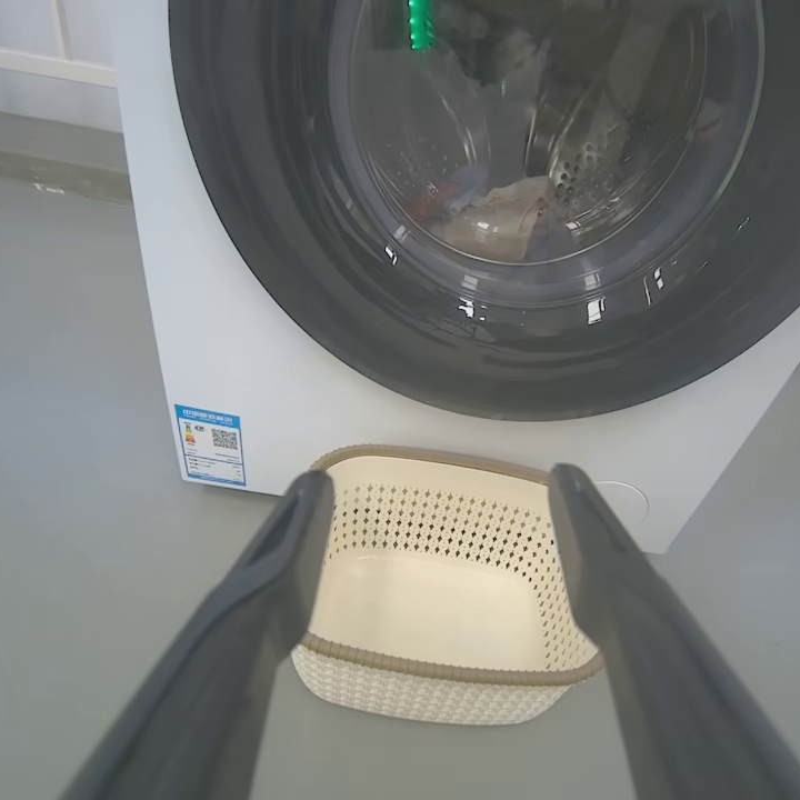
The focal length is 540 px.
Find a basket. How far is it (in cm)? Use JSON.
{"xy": [442, 642], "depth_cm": 52.5}
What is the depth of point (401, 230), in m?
0.435
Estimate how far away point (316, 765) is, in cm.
41.9
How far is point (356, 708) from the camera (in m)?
0.437
